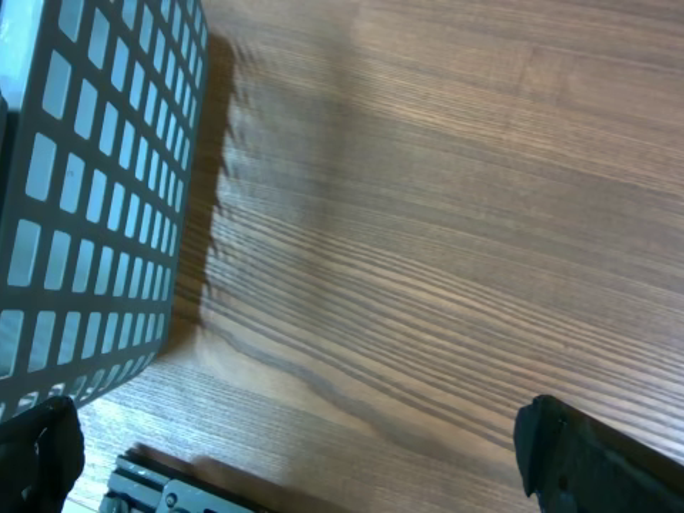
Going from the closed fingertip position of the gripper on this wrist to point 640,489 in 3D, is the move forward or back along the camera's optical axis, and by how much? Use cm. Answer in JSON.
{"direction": "back", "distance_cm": 2.7}

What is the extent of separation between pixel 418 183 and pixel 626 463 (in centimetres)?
36.2

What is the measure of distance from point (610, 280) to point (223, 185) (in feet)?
1.131

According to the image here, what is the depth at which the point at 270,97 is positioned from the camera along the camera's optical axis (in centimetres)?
43.7

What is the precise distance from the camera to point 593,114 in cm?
42.2

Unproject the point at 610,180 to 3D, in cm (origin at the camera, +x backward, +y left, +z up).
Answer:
(-41.2, -22.9, 6.5)

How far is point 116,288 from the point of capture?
265mm

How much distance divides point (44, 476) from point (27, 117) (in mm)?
140

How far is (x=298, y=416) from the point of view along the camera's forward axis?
391mm

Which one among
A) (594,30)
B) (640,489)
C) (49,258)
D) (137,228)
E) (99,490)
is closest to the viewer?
(640,489)

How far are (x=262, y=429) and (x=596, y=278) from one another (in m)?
0.307

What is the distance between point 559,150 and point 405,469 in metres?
0.303

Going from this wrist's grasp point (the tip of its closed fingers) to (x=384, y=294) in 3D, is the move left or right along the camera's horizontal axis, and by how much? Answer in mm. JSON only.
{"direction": "right", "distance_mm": 44}

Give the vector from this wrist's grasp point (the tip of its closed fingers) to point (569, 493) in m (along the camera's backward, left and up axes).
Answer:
(0.009, -0.049, -0.009)

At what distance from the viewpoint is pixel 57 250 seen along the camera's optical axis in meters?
0.197

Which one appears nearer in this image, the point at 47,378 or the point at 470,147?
the point at 47,378

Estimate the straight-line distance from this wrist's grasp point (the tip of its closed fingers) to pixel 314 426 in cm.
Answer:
31.5

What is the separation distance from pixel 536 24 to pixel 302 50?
0.217 meters

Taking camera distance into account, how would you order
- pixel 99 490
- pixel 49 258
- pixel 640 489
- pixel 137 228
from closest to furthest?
1. pixel 640 489
2. pixel 49 258
3. pixel 137 228
4. pixel 99 490

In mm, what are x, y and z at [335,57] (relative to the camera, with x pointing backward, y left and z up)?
(-441, 7, 189)

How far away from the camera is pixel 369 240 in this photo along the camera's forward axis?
41.2cm

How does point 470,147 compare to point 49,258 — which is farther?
point 470,147

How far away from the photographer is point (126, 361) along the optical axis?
0.303 m

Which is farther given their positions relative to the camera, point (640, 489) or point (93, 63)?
point (93, 63)

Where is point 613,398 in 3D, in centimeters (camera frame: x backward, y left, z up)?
(-38.5, -21.6, -11.4)

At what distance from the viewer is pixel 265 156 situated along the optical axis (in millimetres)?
428

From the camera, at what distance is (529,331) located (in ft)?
1.298
